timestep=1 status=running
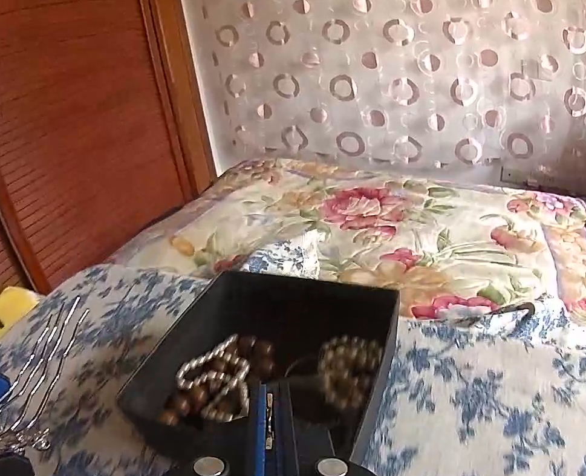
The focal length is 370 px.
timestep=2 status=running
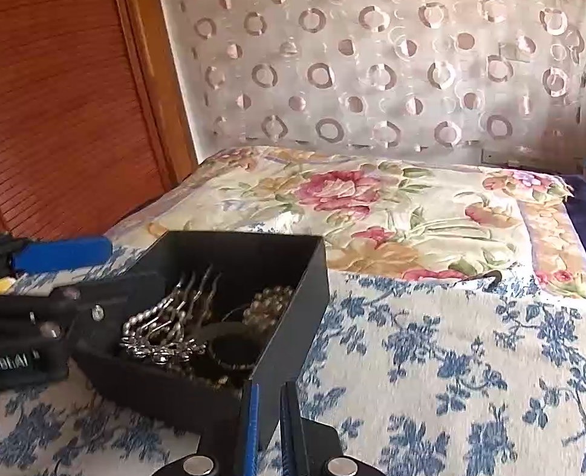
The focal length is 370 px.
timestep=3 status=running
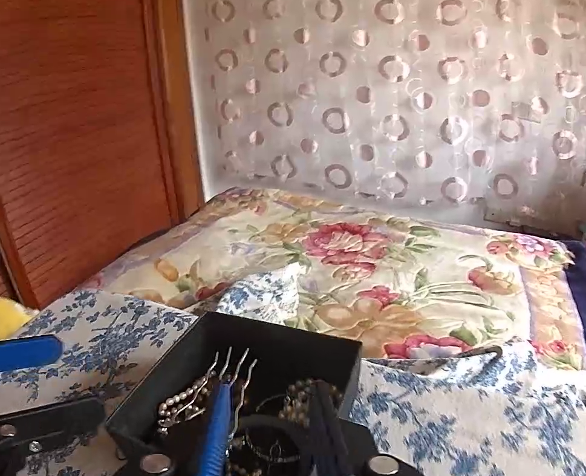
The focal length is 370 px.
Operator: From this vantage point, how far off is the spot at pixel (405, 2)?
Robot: Approximately 158.5 cm
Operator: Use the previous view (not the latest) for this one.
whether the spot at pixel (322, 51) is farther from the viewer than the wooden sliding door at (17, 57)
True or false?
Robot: True
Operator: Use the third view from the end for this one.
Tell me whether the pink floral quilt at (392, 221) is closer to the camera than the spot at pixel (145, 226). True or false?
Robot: True
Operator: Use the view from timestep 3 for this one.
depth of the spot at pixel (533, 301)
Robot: Approximately 84.3 cm
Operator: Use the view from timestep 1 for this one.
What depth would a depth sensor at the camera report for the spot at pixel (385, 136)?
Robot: Approximately 196.5 cm
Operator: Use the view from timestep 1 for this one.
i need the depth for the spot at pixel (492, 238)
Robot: Approximately 91.2 cm
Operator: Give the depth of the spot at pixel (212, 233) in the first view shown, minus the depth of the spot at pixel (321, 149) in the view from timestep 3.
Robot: -108.0 cm
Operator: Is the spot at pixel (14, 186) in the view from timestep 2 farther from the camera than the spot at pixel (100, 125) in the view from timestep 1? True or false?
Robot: False
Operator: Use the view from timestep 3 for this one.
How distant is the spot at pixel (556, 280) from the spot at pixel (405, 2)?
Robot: Approximately 150.2 cm
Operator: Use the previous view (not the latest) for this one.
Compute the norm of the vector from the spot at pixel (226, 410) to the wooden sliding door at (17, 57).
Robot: Approximately 109.8 cm
